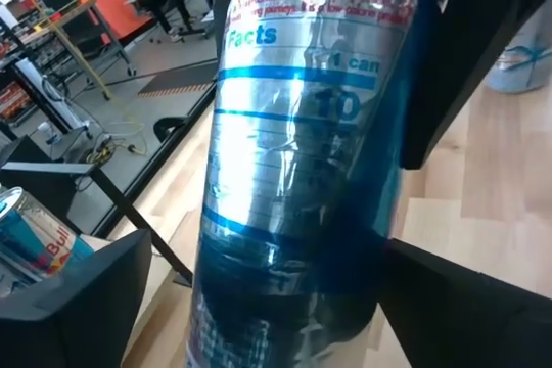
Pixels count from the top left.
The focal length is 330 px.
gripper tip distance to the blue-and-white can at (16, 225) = 26 centimeters
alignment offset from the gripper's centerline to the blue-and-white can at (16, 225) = left: 20 centimeters / down: 7 centimeters
